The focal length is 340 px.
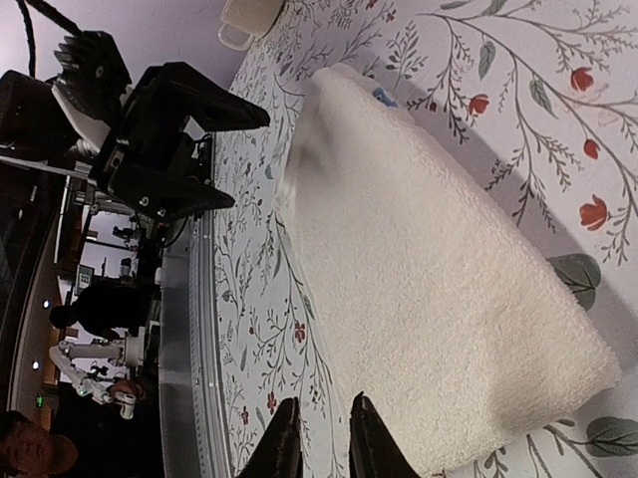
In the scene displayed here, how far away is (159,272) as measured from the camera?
1.015 m

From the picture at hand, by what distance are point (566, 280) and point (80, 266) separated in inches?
156.48

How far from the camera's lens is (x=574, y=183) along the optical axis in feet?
0.325

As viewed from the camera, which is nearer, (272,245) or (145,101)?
(145,101)

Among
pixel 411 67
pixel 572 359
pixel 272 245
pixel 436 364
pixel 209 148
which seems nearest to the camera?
pixel 572 359

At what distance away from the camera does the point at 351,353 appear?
17.2 centimetres

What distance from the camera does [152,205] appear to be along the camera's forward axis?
0.210 metres

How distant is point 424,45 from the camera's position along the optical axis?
0.592ft

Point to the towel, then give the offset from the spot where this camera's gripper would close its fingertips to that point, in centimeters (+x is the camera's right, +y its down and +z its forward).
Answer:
(429,300), offset (4.4, -2.6, 4.1)

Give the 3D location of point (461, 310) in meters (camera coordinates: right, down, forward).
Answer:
(0.053, 0.028, 0.119)

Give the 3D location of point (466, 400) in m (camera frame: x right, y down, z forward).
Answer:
(0.053, 0.060, 0.107)

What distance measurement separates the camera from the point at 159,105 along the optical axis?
20.7 centimetres

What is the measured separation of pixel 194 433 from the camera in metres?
0.426

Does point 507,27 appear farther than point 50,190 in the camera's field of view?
No

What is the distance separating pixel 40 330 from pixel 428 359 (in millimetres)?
5464

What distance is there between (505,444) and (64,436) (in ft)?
4.144

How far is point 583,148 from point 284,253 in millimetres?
230

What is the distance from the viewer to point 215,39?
630 mm
